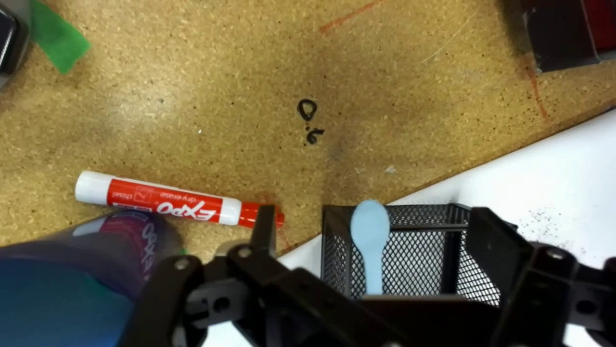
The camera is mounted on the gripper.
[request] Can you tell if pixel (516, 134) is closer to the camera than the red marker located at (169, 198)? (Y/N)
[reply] N
